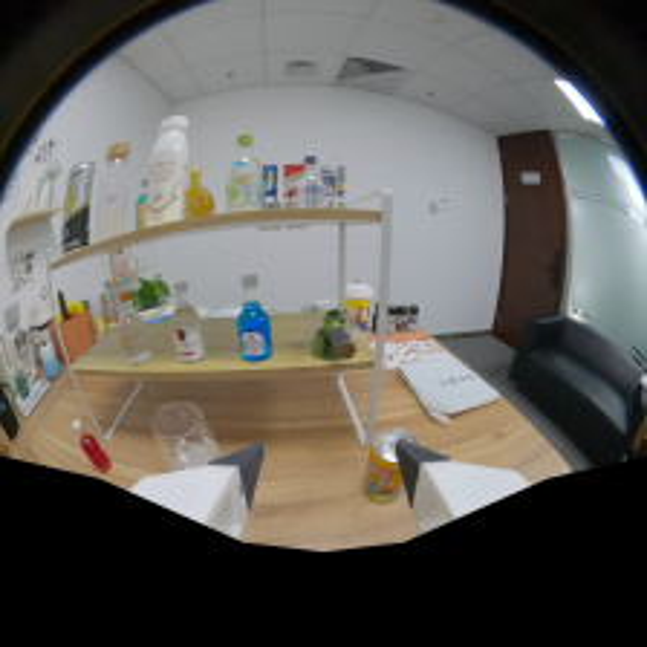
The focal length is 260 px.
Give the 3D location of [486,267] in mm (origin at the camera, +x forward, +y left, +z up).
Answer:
(2331, -1813, 647)

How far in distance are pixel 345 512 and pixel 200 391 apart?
0.386 meters

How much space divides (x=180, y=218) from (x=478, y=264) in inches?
110.62

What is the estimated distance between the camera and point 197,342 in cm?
27.7

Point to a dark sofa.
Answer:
[584, 382]

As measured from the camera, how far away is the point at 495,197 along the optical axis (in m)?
2.060

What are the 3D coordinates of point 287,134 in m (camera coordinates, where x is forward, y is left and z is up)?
(1.621, 0.299, 1.579)

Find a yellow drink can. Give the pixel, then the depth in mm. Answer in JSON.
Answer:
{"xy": [382, 472], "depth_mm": 234}

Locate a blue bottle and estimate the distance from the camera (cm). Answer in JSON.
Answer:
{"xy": [255, 333], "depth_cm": 27.6}

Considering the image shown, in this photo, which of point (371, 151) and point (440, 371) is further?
point (371, 151)

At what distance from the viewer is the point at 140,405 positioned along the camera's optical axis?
0.408 meters

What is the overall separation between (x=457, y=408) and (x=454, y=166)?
2543mm

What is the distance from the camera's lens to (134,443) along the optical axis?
309 mm

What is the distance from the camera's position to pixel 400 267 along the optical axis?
7.146 ft

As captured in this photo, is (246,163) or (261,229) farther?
(261,229)

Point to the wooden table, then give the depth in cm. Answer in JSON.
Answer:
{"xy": [310, 498], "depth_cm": 26.9}

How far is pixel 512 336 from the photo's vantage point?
2.282 metres

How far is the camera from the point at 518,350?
1.475m

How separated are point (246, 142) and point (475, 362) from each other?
2.425m

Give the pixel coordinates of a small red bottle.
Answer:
[90,446]

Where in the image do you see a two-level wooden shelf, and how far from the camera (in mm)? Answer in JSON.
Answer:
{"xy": [238, 220], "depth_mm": 218}

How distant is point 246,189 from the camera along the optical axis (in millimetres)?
221

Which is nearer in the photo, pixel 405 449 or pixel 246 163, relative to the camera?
pixel 405 449
